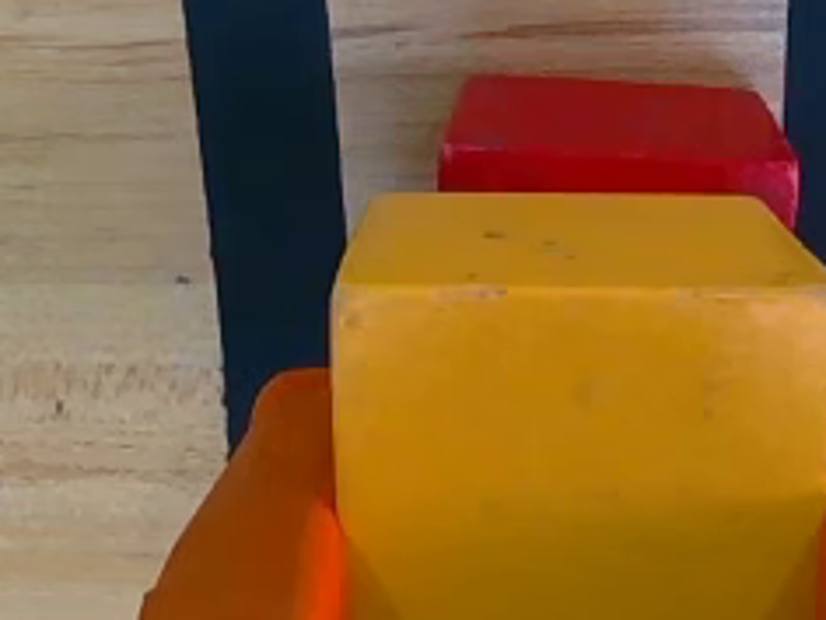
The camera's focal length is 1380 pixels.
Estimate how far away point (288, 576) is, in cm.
10.7
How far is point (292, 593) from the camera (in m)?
0.105
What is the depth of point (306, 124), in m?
0.193
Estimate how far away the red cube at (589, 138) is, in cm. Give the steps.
Real span: about 4.0 cm
Edges: (450, 124), (795, 159)
Span in the image = sqrt((795 - 450)^2 + (159 - 124)^2) = 347 px
Depth = focal length * real span / span in the image = 1380 * 4.0 / 347 = 15.9 cm
